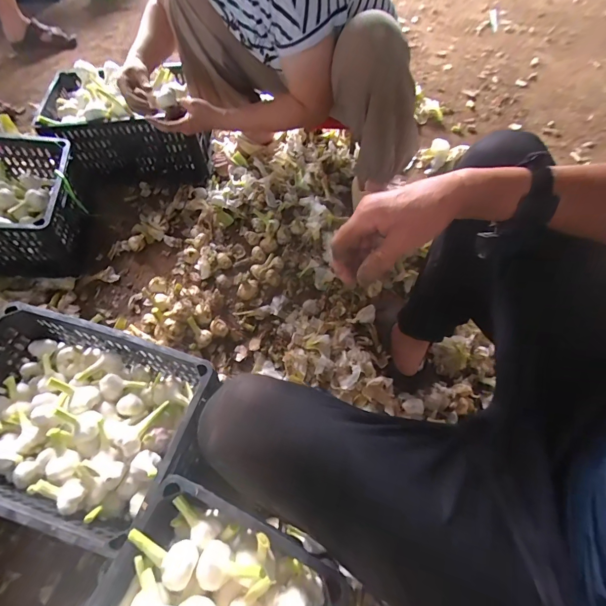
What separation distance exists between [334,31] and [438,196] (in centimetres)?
55.5

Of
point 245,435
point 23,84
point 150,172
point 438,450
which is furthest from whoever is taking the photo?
point 23,84

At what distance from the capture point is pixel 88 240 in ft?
3.213

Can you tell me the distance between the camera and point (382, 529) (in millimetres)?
313

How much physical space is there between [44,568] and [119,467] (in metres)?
0.266

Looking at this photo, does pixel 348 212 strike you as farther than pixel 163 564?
Yes

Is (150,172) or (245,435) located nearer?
(245,435)

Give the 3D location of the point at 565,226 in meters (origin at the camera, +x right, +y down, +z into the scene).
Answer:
(0.279, -0.082, 0.364)

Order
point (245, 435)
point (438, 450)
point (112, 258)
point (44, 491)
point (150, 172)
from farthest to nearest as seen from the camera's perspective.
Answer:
point (150, 172) → point (112, 258) → point (44, 491) → point (438, 450) → point (245, 435)

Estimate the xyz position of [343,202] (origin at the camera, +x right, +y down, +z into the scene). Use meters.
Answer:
(0.128, -0.319, 1.092)

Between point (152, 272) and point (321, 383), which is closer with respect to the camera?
point (321, 383)

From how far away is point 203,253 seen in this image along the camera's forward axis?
94.6cm

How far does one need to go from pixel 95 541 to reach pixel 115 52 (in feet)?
6.044

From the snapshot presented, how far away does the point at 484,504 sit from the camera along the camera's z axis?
1.064 ft

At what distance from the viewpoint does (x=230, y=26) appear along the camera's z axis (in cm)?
74.4

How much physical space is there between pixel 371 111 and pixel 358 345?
0.515 metres

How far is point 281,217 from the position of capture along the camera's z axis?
100.9 cm

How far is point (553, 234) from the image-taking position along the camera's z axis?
14.85 inches

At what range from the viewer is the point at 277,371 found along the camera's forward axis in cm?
82.6

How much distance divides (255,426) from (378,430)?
0.416 feet

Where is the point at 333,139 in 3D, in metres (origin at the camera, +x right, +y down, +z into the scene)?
(0.106, -0.570, 1.197)

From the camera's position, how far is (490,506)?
1.058 feet

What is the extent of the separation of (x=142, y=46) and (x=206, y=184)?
38.4cm
